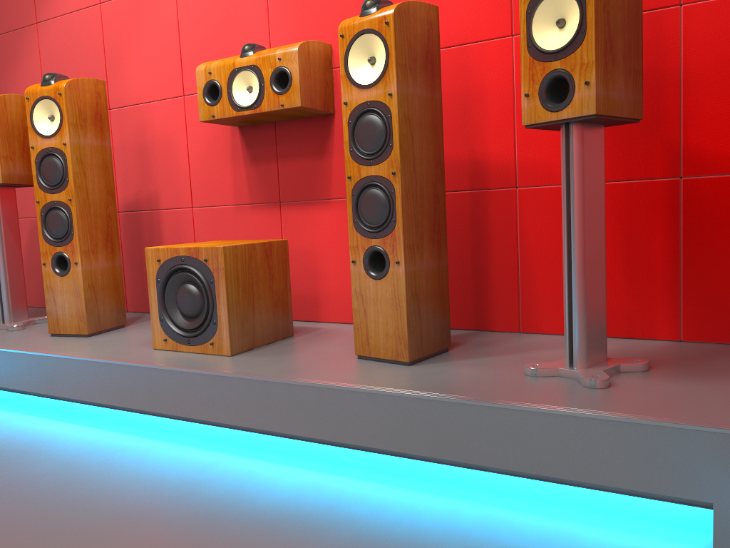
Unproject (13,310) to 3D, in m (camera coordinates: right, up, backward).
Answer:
(-1.59, -0.16, -2.87)

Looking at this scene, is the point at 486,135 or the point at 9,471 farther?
the point at 486,135

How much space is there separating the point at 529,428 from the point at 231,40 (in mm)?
2062

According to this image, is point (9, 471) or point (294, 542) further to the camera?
point (9, 471)

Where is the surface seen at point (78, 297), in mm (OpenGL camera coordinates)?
(-1141, -92, -2520)

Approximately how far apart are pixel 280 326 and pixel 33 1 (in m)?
2.36

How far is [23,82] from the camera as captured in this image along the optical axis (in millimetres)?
3391

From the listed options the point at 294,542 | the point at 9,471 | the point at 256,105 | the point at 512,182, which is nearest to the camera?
the point at 294,542

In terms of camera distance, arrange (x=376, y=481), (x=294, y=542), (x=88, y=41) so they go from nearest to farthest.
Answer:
(x=294, y=542) → (x=376, y=481) → (x=88, y=41)

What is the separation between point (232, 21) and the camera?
266 cm

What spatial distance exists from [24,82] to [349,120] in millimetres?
2423

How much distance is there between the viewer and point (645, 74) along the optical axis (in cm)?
191

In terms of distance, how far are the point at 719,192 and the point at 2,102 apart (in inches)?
111

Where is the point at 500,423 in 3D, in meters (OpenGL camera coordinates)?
(0.31, -0.34, -1.43)

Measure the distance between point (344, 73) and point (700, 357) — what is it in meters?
1.28

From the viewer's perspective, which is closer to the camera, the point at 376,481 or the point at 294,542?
the point at 294,542

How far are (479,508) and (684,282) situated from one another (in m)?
0.99

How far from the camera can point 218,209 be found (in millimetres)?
2811

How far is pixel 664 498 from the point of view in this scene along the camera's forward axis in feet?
4.80

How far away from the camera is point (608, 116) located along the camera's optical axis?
150 cm

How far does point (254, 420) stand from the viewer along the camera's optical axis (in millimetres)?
1794

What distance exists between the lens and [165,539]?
1.40 metres

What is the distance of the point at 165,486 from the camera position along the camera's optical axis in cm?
167
